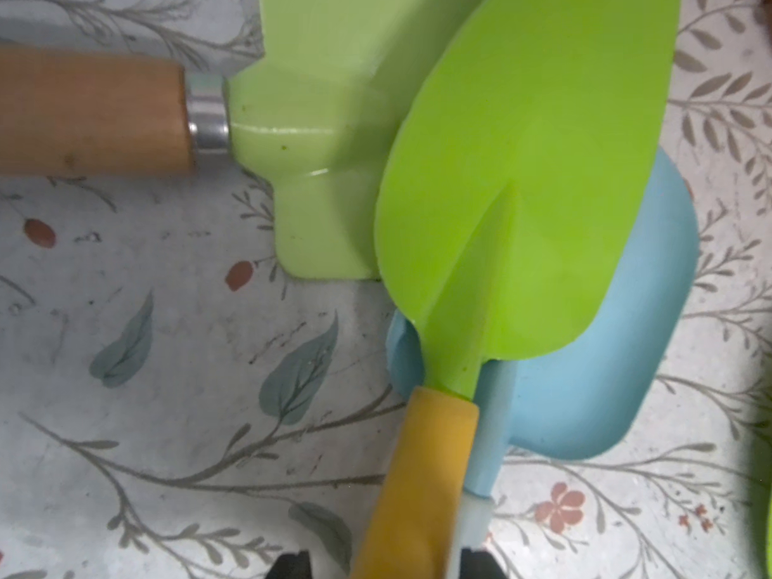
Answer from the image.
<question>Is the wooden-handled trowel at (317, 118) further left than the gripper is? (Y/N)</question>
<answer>Y</answer>
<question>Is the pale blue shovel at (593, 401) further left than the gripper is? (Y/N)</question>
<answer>N</answer>
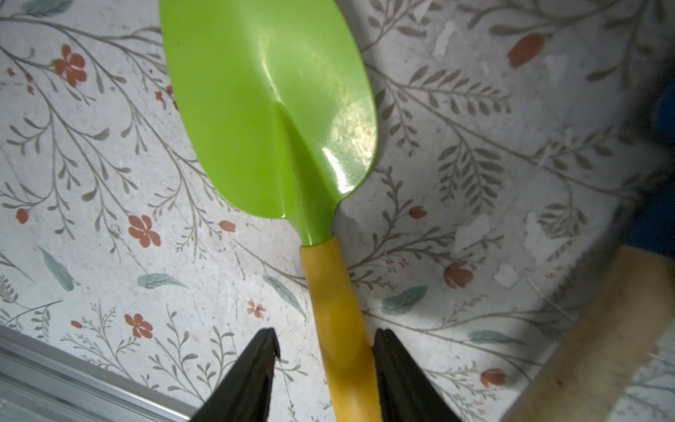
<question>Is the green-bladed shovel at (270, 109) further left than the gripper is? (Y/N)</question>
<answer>Y</answer>
